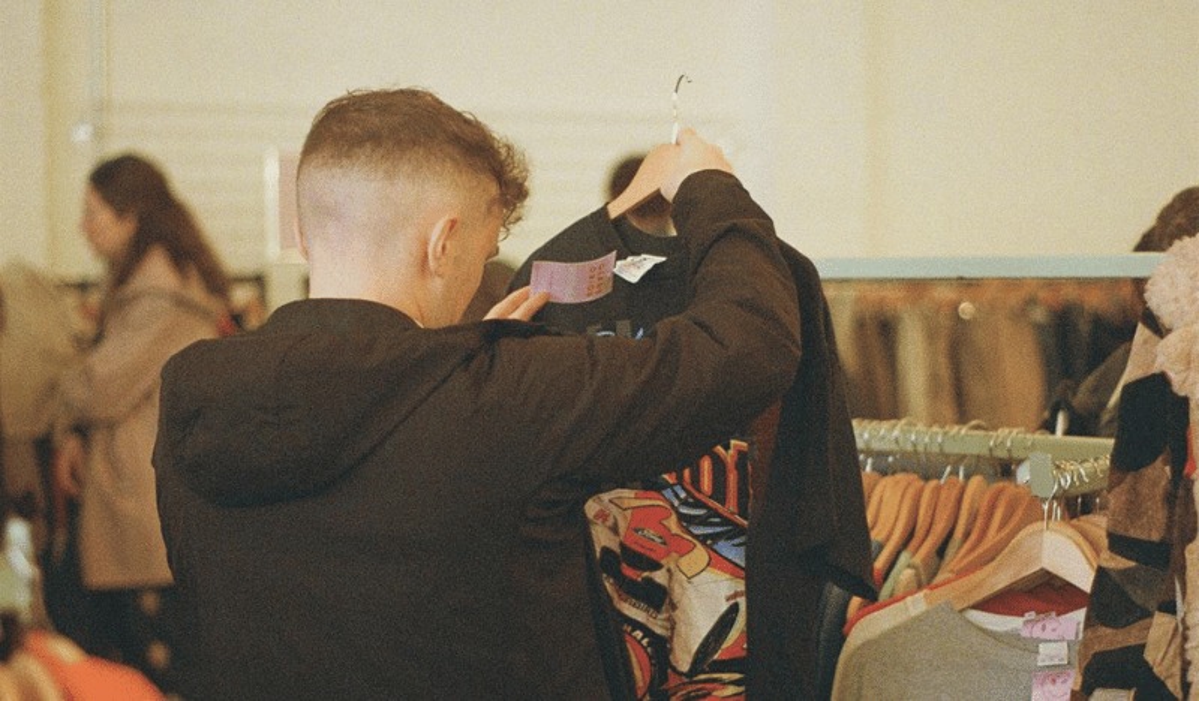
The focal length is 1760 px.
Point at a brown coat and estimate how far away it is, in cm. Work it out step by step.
Location: (129, 418)
Endpoints: (105, 586), (156, 247)
Size in the image = √((156 - 105)² + (586 - 247)²) = 343 px
True size ≈ 91.9 cm
Depth = focal length × true size / size in the image = 1760 × 91.9 / 343 = 471.6 cm
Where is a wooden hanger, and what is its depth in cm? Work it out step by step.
Location: (1025, 565)
Endpoints: (925, 599), (1090, 544)
Size in the image = √((1090 - 925)² + (599 - 544)²) = 174 px
True size ≈ 25.9 cm
Depth = focal length × true size / size in the image = 1760 × 25.9 / 174 = 262.0 cm
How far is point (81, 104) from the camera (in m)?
6.125
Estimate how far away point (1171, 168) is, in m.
5.048
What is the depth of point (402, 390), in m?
2.134
